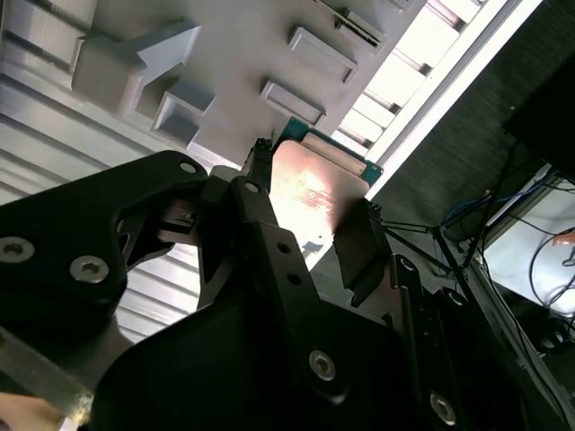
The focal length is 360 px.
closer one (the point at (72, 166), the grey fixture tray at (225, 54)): grey fixture tray at (225, 54)
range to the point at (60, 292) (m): 0.057
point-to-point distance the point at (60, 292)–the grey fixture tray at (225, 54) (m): 0.278
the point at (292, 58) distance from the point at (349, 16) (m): 0.058
